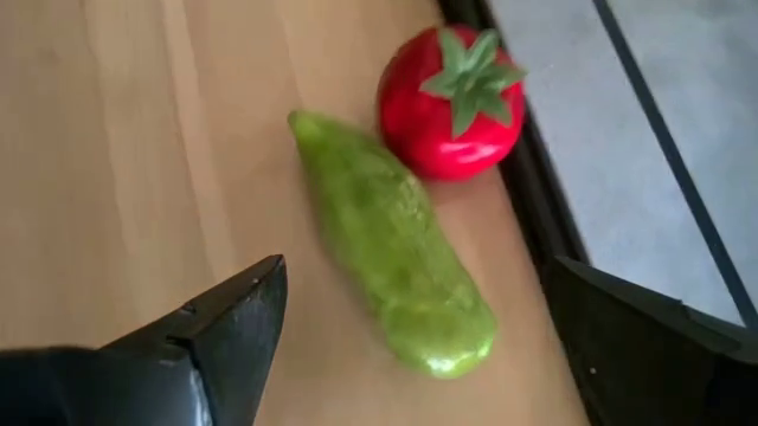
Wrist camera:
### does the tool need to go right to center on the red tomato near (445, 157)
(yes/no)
Yes

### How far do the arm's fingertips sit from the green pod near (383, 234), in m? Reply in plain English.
From the end effector fingertips to the green pod near (383, 234) it is 0.044 m.

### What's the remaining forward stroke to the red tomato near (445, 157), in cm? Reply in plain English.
In the pointing direction, the distance still to close between the jaws and the red tomato near (445, 157) is 6.6 cm.

